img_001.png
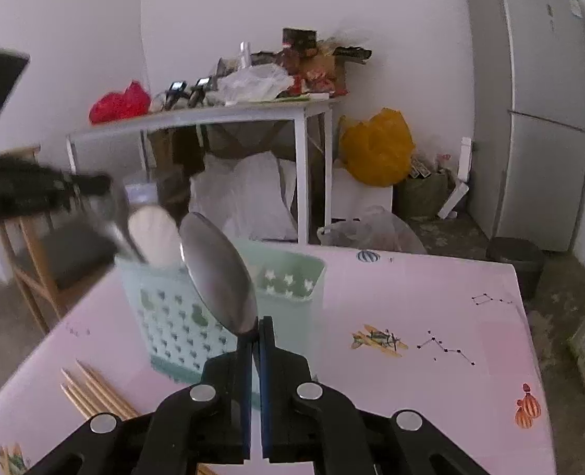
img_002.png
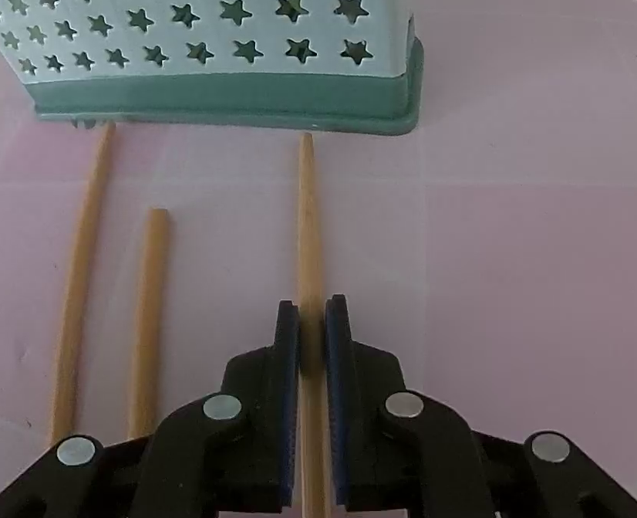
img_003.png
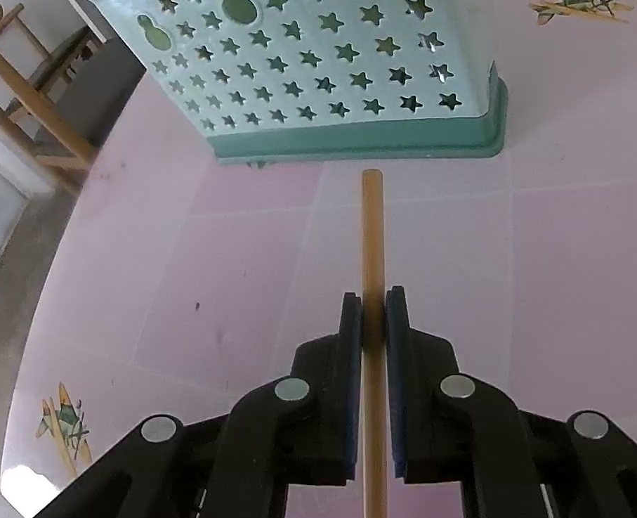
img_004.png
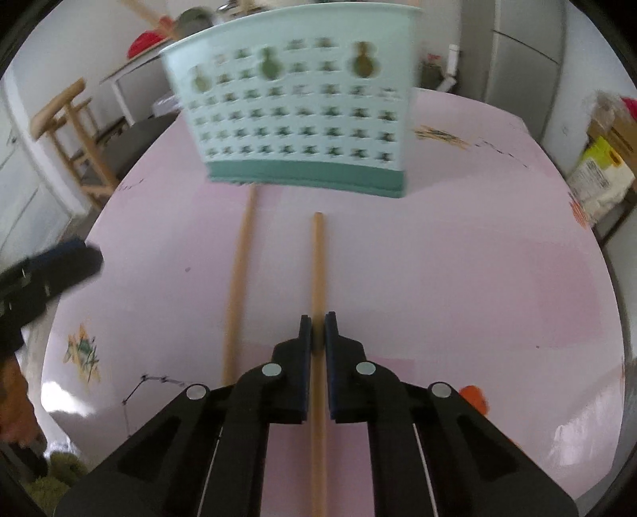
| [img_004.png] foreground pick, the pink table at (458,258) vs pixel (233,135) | pink table at (458,258) |
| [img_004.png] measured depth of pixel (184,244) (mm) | 180 |
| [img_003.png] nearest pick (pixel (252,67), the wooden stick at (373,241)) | wooden stick at (373,241) |
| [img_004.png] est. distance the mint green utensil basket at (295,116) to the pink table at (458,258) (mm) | 153 |
